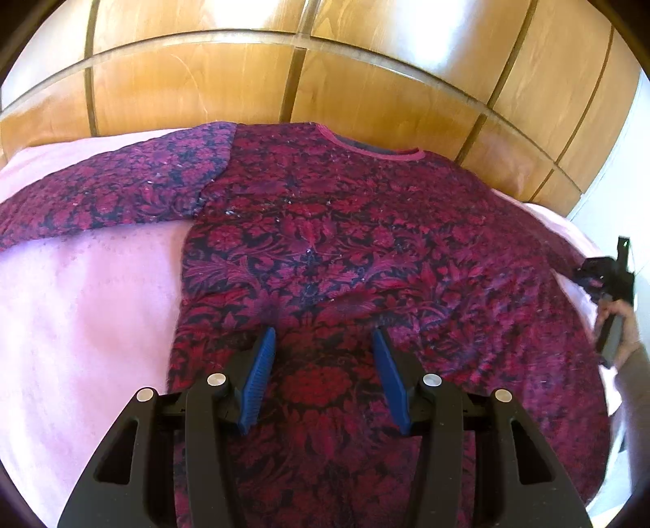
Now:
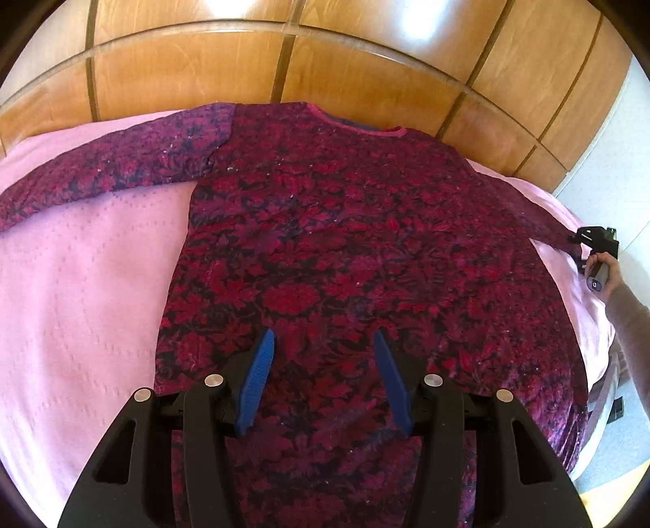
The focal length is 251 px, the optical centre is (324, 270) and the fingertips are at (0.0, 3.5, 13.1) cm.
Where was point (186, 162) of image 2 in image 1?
[174, 198]
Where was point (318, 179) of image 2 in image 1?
[339, 220]
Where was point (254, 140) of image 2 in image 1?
[257, 169]
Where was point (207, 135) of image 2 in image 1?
[201, 163]
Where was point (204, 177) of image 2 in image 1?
[197, 218]
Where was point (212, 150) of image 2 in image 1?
[206, 183]
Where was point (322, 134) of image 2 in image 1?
[336, 162]
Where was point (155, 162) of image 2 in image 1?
[137, 196]
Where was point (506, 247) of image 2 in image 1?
[534, 281]
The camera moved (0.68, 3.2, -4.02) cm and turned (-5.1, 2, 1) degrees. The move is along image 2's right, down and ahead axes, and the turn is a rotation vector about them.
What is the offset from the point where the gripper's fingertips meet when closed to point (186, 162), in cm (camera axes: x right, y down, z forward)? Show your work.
In image 1: (174, 198)
Lens distortion: too large to triangulate
Depth by eye ~ 18.4 cm
Right of the camera ~ -12.3 cm
Down from the camera ~ -9.6 cm
Offset = (right, down, depth) - fingertips = (-12.3, -9.6, 18.4) - (0.0, 3.5, 13.1) = (-12.3, -13.1, 5.3) cm
Between the fingers? no
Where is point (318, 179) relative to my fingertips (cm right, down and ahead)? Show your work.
In image 1: (339, 220)
Lens distortion: too large to triangulate
Depth by eye ~ 20.7 cm
Right of the camera ~ -0.5 cm
Down from the camera ~ -7.8 cm
Offset = (right, down, depth) - fingertips = (-0.5, -7.8, 20.7) - (0.0, 3.5, 13.1) = (-0.5, -11.3, 7.6) cm
Between the fingers? no
